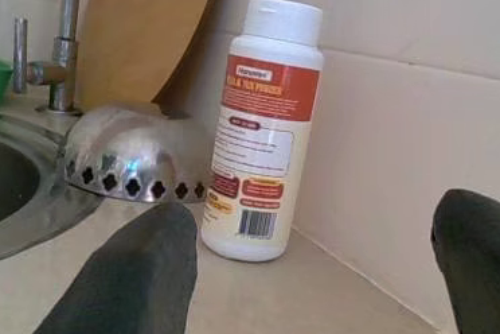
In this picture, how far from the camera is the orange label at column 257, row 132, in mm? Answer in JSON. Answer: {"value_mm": 280}
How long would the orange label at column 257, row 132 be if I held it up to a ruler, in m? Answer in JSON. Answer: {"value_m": 0.093}
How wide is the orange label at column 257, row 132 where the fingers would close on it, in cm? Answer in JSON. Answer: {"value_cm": 4.7}
